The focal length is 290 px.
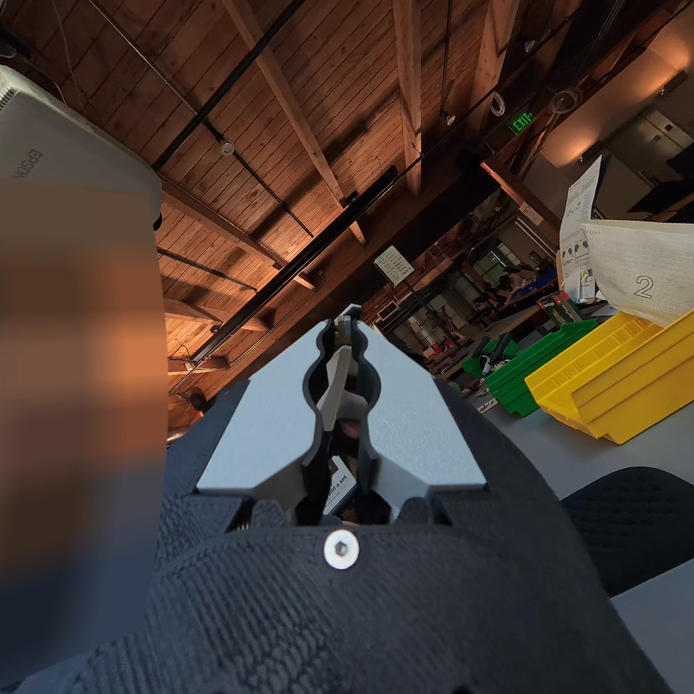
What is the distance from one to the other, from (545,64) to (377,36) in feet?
11.595

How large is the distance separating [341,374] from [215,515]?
0.100m

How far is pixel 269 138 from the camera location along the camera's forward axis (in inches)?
109.28

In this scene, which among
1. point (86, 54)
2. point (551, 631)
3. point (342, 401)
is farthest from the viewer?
point (86, 54)

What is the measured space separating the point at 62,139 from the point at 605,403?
2005 millimetres

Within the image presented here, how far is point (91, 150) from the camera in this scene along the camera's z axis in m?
1.312

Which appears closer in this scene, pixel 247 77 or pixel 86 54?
pixel 86 54

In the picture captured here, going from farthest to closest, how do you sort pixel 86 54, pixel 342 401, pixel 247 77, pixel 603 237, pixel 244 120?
pixel 244 120
pixel 247 77
pixel 86 54
pixel 603 237
pixel 342 401

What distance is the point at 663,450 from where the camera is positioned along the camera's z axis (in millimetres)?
368

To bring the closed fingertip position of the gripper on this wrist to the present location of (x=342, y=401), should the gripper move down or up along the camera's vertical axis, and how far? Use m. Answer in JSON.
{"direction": "down", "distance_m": 0.046}

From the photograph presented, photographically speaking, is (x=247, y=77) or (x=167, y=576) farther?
(x=247, y=77)

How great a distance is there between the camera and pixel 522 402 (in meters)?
0.752

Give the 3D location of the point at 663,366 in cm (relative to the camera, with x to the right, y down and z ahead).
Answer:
(44.1, 2.7, 40.6)

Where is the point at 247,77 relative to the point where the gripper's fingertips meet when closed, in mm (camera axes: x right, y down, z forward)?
(-765, -2065, 2090)

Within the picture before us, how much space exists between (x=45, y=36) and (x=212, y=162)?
1147 millimetres

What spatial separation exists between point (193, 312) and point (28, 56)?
103.56 inches

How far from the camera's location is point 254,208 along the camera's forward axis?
3.374 meters

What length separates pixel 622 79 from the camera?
4.983 meters

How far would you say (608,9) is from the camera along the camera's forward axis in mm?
4219

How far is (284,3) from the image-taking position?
6.618ft

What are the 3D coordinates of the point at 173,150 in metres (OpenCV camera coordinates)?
(-1.149, -1.302, 1.930)

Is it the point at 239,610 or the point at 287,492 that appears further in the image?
the point at 287,492

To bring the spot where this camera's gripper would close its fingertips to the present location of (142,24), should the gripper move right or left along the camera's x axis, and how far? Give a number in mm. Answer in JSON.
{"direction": "left", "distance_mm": 1196}

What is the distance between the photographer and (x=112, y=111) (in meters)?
1.930

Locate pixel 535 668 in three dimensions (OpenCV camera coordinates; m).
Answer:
(0.025, 0.042, 0.038)

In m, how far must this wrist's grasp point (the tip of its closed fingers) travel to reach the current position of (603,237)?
0.638

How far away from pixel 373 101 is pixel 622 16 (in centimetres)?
446.0
